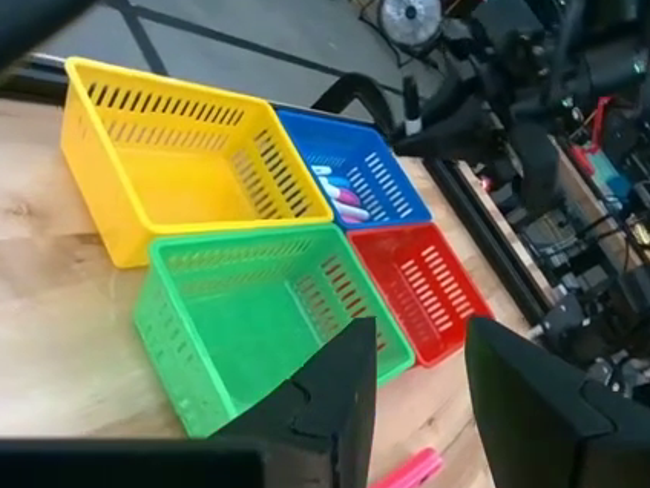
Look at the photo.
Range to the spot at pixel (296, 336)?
about 350 mm
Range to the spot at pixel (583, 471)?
about 55 mm
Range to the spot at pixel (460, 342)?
about 375 mm
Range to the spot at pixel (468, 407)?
about 440 mm
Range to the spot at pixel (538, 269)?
about 799 mm
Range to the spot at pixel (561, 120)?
about 376 mm
